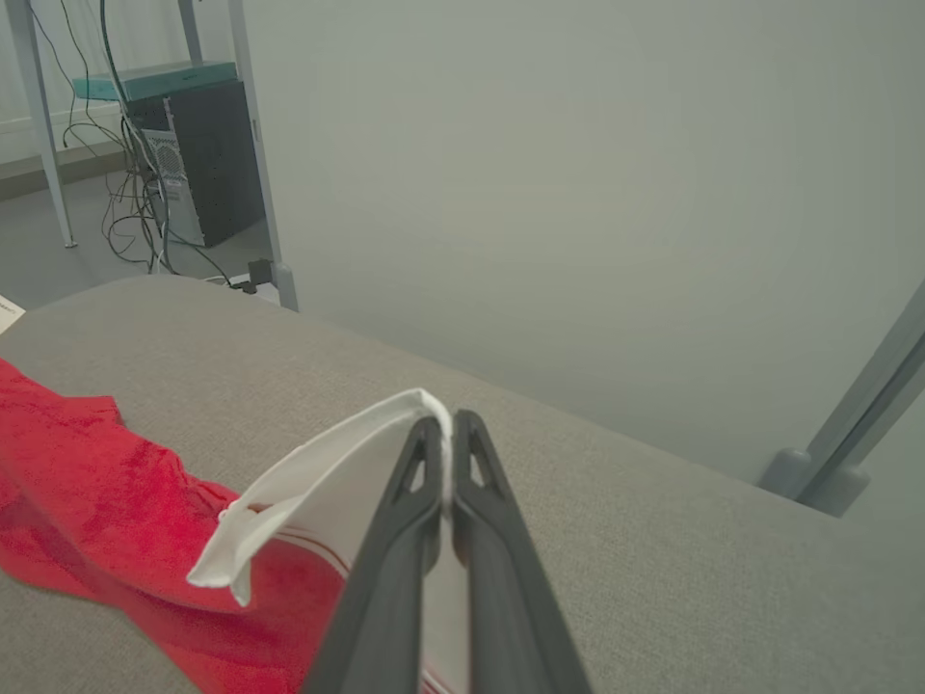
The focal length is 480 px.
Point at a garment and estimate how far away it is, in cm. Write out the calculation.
Pixel: (89, 509)
Edges: (5, 571), (109, 397)
Size in pixels = sqrt((109 - 5)^2 + (571 - 397)^2) = 203 px
Real size ≈ 14.1 cm
Distance = focal length * real size / size in pixels = 480 * 14.1 / 203 = 33.3 cm
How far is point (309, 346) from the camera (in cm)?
50.0
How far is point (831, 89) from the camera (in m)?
0.444
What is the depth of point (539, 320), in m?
0.728
